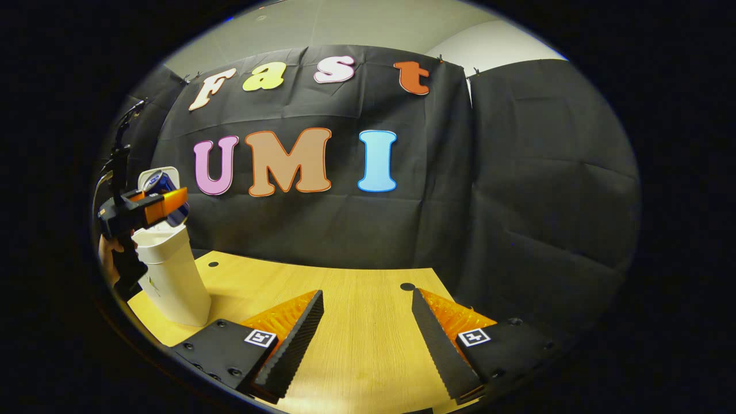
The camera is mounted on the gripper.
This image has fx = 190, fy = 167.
- Depth to the wooden table at pixel (356, 321), please. Give it in centimetres. No need to be exact. Tell me briefly.
- I'd say 44 centimeters.
- What's the distance between the wooden table at pixel (356, 321) and the surface at (387, 281) in centimetres? No need to be exact. Tell me briefly.
- approx 25 centimeters
- Given the surface at (368, 95) and the surface at (338, 323), return the one closer to the camera. Tell me briefly.
- The surface at (338, 323) is closest.
- Depth reading at the surface at (361, 240) in centimetres? No need to be exact. Tell me briefly.
- Estimated at 80 centimeters.
